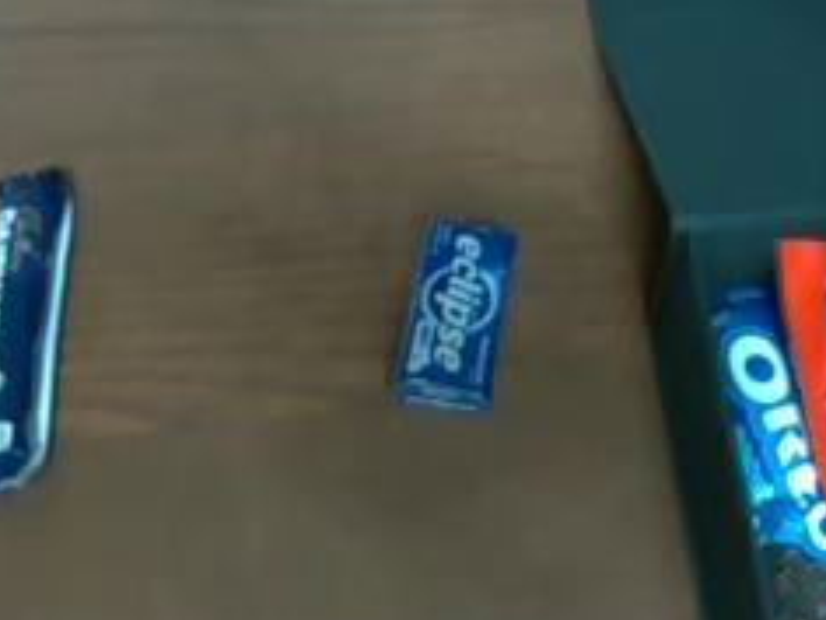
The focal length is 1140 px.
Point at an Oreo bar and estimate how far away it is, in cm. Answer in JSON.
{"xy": [456, 310], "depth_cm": 46.5}
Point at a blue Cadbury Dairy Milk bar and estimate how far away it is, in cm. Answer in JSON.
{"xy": [36, 204], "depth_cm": 49.7}
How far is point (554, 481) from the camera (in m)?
0.45
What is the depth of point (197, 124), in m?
0.55
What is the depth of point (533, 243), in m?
0.51
